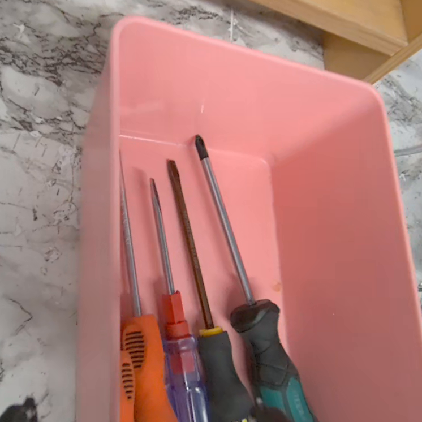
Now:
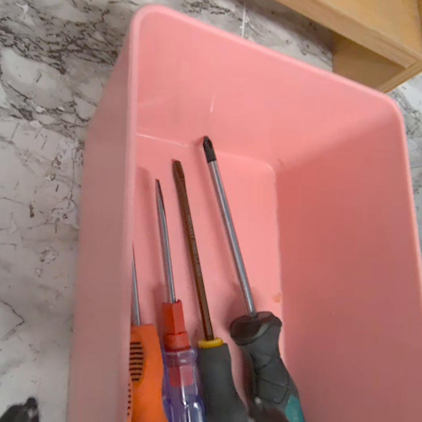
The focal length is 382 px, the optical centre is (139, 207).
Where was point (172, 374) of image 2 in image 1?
[173, 361]
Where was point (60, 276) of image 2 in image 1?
[64, 274]
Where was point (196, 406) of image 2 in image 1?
[198, 391]
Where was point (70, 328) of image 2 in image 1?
[75, 323]
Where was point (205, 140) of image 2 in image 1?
[196, 138]
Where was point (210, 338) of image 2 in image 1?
[210, 327]
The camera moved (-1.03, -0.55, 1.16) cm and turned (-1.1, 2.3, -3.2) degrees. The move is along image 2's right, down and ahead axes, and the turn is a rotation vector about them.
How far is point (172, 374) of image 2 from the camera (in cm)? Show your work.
In image 1: (173, 361)
Lens distortion: small, but non-square pixels can throw off triangulation
Depth ~ 19.1 cm
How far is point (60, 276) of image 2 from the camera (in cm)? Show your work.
In image 1: (64, 274)
Lens distortion: small
With the camera's turn undone = (64, 274) rotated by (1.1, -2.3, 3.2) degrees = (45, 262)
Parallax in x = 45 - 60 = -15 px
Pixels from centre = 45 - 139 = -94 px
Depth = (focal length * move right - pixels from centre * move ahead) / parallax = (382 * (-1.03) - (-94) * 1.16) / (-15) = (-393.46 - (-109.04)) / (-15) = -284.42 / (-15) = 19.0 cm
